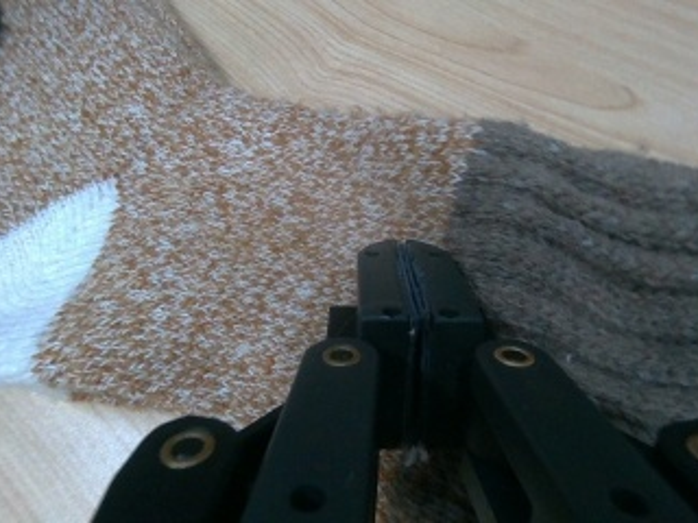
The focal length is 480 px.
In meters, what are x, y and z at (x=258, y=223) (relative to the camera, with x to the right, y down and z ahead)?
(-0.024, -0.010, 0.129)

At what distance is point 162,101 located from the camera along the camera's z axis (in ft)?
0.528

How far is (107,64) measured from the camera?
16.8cm

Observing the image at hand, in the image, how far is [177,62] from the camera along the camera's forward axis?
0.167 metres

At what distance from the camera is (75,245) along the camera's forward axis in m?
0.136

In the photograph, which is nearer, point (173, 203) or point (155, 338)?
point (155, 338)

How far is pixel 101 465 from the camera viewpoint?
117mm

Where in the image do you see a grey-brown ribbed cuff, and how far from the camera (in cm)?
(642, 271), 10.3 cm

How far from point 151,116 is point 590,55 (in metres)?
0.149

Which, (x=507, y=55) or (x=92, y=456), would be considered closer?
(x=92, y=456)

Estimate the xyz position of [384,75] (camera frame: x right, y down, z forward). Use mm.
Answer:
(13, -65, 164)

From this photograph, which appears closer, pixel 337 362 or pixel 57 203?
pixel 337 362

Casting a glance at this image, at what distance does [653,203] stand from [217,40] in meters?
0.158

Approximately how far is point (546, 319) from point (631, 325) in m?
0.017

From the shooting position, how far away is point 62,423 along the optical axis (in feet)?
0.402

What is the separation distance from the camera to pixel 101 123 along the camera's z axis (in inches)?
6.32

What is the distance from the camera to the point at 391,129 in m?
0.140

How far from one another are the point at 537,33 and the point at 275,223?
11.7 centimetres
